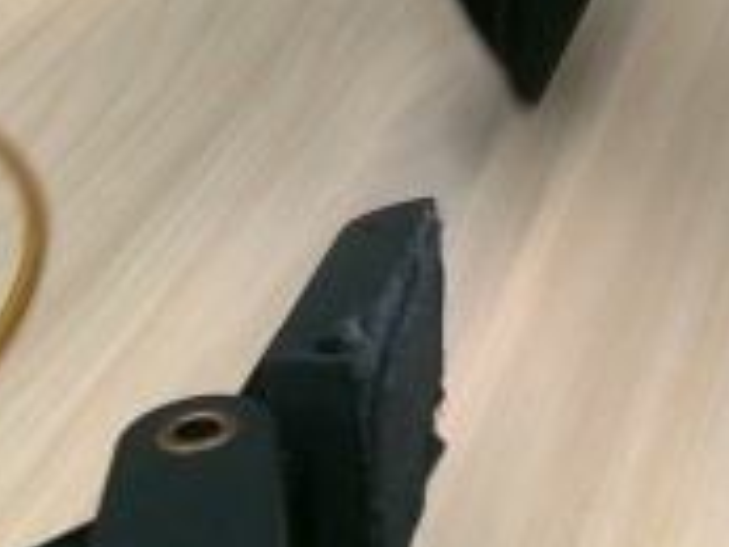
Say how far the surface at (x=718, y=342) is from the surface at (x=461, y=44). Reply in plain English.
That's roughly 15.5 centimetres.

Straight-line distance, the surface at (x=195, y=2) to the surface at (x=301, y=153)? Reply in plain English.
About 9.5 centimetres, straight-line.

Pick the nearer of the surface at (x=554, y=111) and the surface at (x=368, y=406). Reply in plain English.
the surface at (x=368, y=406)

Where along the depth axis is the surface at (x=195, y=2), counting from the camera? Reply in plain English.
Looks like 37.7 centimetres.

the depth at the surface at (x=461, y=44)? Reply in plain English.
34.8 centimetres, roughly.

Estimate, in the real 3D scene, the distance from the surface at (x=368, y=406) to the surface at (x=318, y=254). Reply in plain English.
About 22.4 centimetres apart.

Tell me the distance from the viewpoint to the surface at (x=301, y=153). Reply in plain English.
It's about 32.5 centimetres away.

